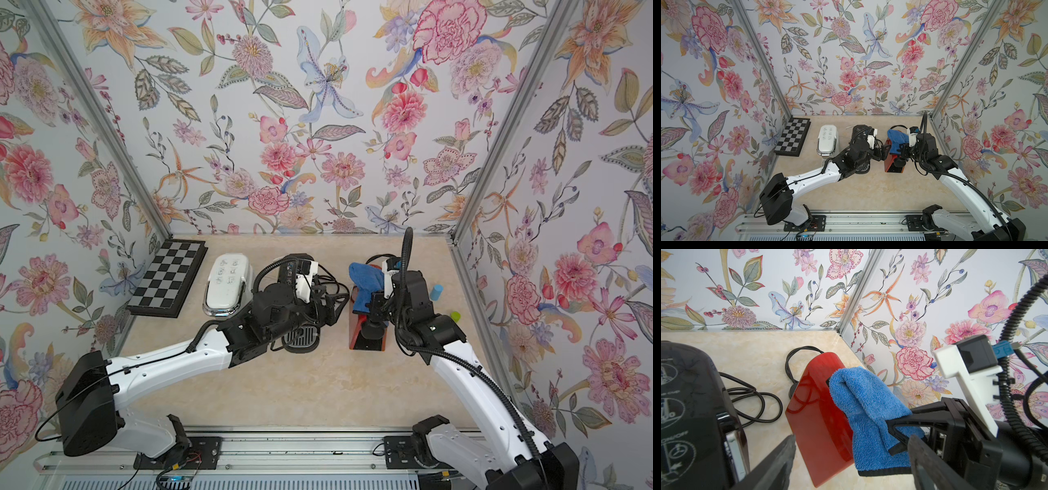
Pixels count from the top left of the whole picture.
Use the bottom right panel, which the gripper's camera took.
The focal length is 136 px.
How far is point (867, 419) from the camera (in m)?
0.182
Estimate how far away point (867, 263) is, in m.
0.614
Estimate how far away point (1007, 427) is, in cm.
13.9
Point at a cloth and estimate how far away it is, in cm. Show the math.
Pixel: (870, 407)
Opposite edges: (851, 429), (909, 409)
Apparent span = √((909 - 851)² + (429 - 409)²) = 61 px
Actual span ≈ 8.1 cm
Depth = focal length · actual span / apparent span = 136 · 8.1 / 61 = 18.1 cm
